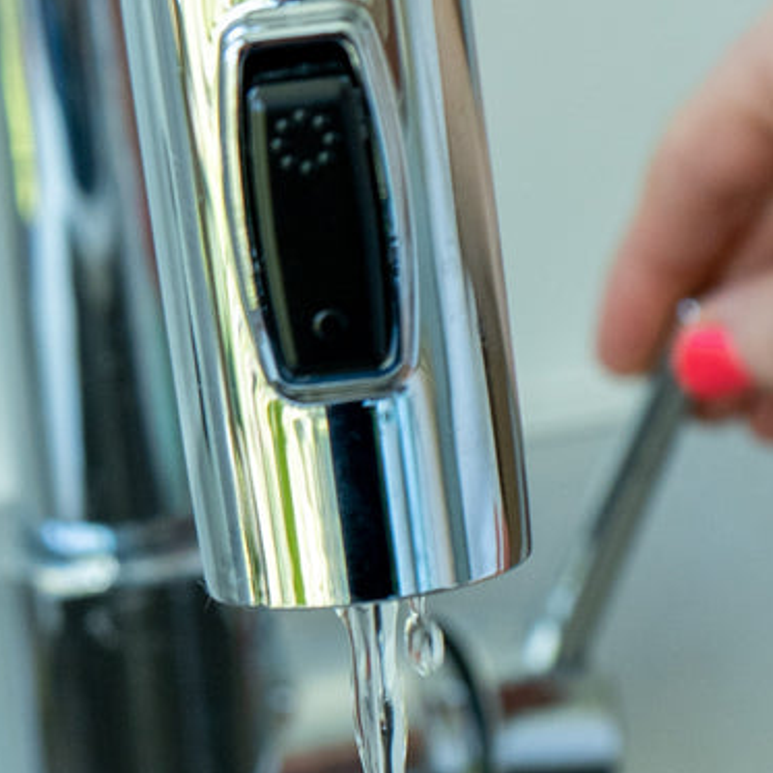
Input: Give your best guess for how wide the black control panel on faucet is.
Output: 1.6 cm
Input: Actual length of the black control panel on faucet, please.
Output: 4.1 cm
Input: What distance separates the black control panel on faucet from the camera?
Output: 46.8 cm
